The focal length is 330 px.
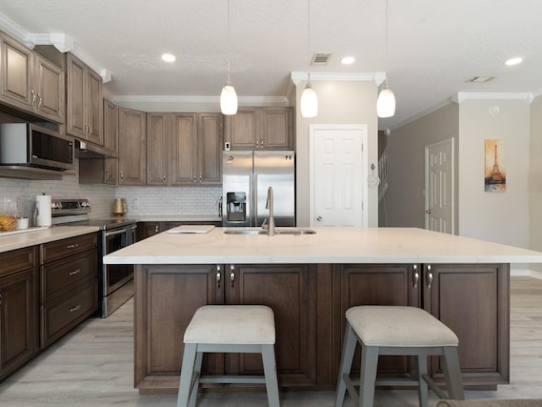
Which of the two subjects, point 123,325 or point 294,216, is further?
point 294,216

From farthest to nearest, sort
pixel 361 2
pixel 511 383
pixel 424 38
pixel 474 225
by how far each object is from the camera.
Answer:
pixel 474 225, pixel 424 38, pixel 361 2, pixel 511 383

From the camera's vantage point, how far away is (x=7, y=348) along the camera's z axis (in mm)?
1949

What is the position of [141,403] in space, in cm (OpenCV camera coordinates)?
(-73, 113, 184)

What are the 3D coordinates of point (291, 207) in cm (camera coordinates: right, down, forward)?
(25, 5, 403)

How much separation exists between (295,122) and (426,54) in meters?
1.55

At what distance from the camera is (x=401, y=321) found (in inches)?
55.8

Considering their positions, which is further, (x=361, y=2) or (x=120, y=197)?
(x=120, y=197)

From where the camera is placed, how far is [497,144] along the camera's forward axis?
485 cm

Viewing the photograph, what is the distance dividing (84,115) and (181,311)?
2.50 m

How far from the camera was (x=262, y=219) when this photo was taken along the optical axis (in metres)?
4.11

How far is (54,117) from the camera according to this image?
282cm

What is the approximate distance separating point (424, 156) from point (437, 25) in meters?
3.28

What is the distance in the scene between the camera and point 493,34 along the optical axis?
3074 millimetres

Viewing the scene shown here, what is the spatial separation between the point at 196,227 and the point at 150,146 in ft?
7.69

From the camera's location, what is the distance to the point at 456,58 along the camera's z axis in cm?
357

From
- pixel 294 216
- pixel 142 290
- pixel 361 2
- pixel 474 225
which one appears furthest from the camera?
pixel 474 225

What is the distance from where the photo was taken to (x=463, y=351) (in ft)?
6.07

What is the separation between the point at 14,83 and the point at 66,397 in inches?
86.5

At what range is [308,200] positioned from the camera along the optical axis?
4.04 meters

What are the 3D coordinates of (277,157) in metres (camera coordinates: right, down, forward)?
(0.08, -0.56, 4.06)

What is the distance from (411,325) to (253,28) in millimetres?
2611

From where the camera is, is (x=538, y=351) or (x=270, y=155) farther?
(x=270, y=155)
